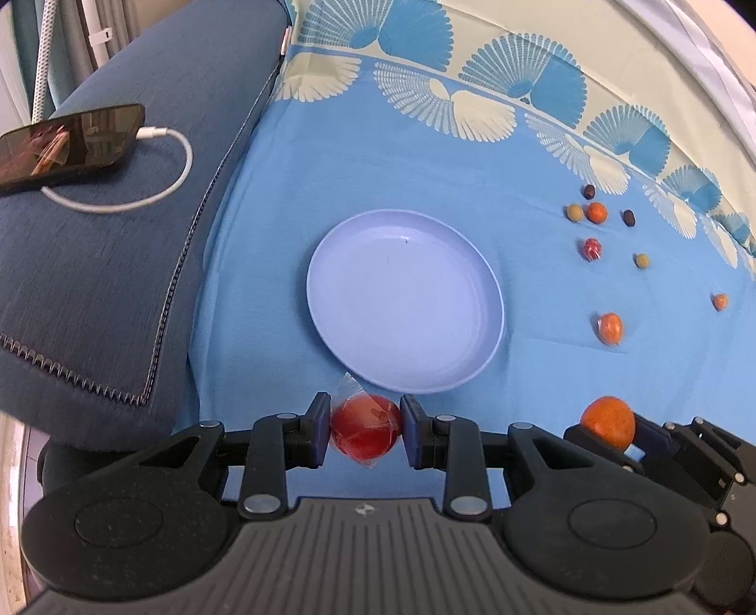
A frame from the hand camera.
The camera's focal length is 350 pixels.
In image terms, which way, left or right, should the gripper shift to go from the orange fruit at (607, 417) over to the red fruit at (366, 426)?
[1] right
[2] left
2

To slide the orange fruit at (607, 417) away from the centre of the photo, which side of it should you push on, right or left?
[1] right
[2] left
2

